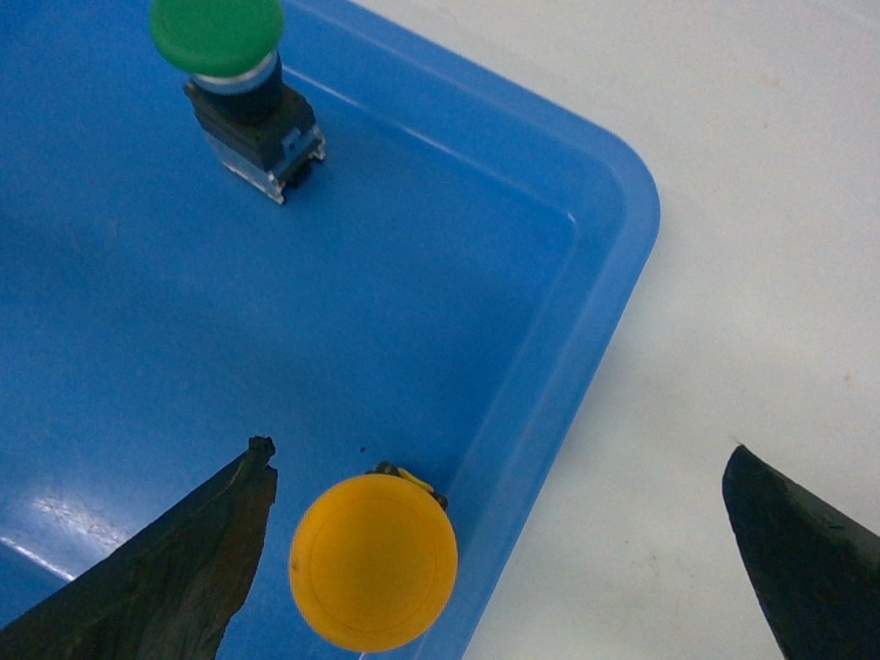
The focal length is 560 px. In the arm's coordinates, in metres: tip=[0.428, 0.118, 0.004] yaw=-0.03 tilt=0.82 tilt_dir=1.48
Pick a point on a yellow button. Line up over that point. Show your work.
Yellow button: at (374, 553)
Going straight down, the gripper lands at: (458, 493)
Error right in the image ≈ -0.024 m
Error up in the image ≈ -0.016 m
Image right, in the arm's axes = (cos(yaw), sin(yaw)) = (cos(-0.03), sin(-0.03)) = (1.000, -0.030)
Image up, in the arm's axes = (-sin(yaw), cos(yaw)) = (0.030, 1.000)
Move = error right × image right + error up × image up = -0.024 × (1.000, -0.030) + (-0.016) × (0.030, 1.000) = (-0.024, -0.015) m
Goal = tip + move = (0.428, 0.118) + (-0.024, -0.015) = (0.404, 0.103) m
Length of the move = √((-0.024)² + (-0.015)²) = 0.028 m
Lined up to begin with (within 0.02 m)? 0.028 ≥ 0.02, so no
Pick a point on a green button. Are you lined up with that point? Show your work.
Green button: at (209, 37)
Going straight down, the gripper lands at: (458, 493)
Error right in the image ≈ -0.078 m
Error up in the image ≈ 0.122 m
Image right, in the arm's axes = (cos(yaw), sin(yaw)) = (cos(-0.03), sin(-0.03)) = (1.000, -0.030)
Image up, in the arm's axes = (-sin(yaw), cos(yaw)) = (0.030, 1.000)
Move = error right × image right + error up × image up = -0.078 × (1.000, -0.030) + 0.122 × (0.030, 1.000) = (-0.074, 0.124) m
Goal = tip + move = (0.428, 0.118) + (-0.074, 0.124) = (0.354, 0.242) m
Length of the move = √((-0.074)² + 0.124²) = 0.144 m
Lined up (within 0.02 m)? 0.144 ≥ 0.02, so no
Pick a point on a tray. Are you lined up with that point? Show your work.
Tray: at (417, 315)
Going straight down, the gripper lands at: (458, 493)
Error right in the image ≈ -0.016 m
Error up in the image ≈ 0.068 m
Image right, in the arm's axes = (cos(yaw), sin(yaw)) = (cos(-0.03), sin(-0.03)) = (1.000, -0.030)
Image up, in the arm's axes = (-sin(yaw), cos(yaw)) = (0.030, 1.000)
Move = error right × image right + error up × image up = -0.016 × (1.000, -0.030) + 0.068 × (0.030, 1.000) = (-0.014, 0.068) m
Goal = tip + move = (0.428, 0.118) + (-0.014, 0.068) = (0.414, 0.186) m
Length of the move = √((-0.014)² + 0.068²) = 0.069 m
Lined up (within 0.02 m)? 0.069 ≥ 0.02, so no
